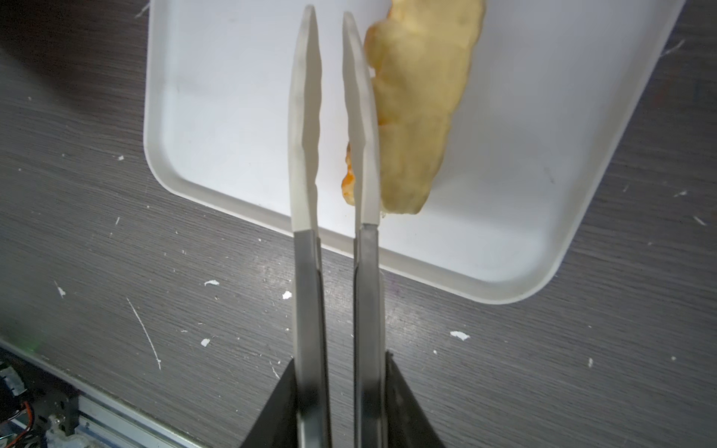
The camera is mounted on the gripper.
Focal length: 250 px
**Question:** Distance of the spot at x=111, y=317 from the lens? A rough figure will do. Write numbers in words.
**Answer:** Eleven inches.

**Question:** Given the spot at x=553, y=102 and the spot at x=58, y=215, return the one farther from the camera.
**Answer:** The spot at x=58, y=215.

**Question:** I wonder if the spot at x=496, y=37 is further away from the camera than the spot at x=549, y=430. (yes/no)
**Answer:** No.

**Question:** At what distance from the camera does the spot at x=561, y=75 appear? A rough figure will do. Write numbers in words.
**Answer:** Six inches.

**Question:** From where this photo was taken, how far away is the spot at x=446, y=378? A rough figure will do. Write numbers in words.
**Answer:** Eight inches.

**Question:** What's the length of the vector from the spot at x=553, y=102 to the spot at x=58, y=215? A rough figure will do. Write numbers in words.
**Answer:** Seventeen inches.

